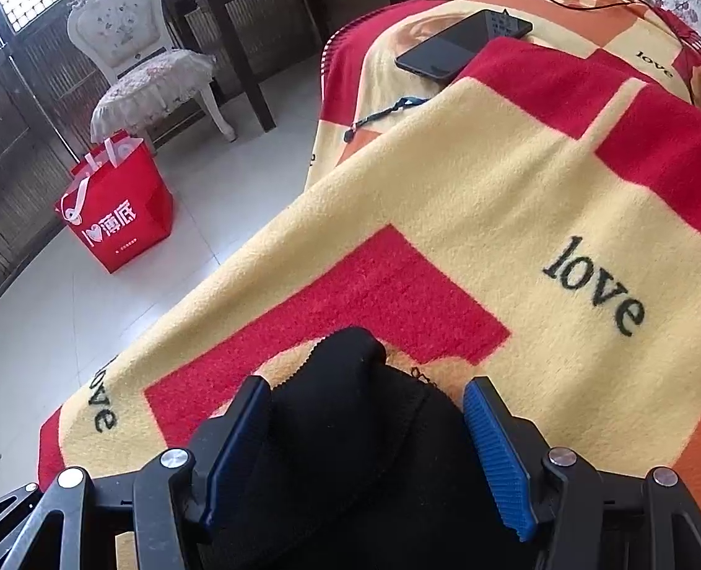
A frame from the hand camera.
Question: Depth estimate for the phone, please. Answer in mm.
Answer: 327mm.

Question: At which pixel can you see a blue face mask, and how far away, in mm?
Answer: I can't find the blue face mask in this picture.

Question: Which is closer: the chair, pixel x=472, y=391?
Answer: Pixel x=472, y=391.

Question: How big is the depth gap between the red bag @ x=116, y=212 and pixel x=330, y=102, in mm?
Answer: 556mm.

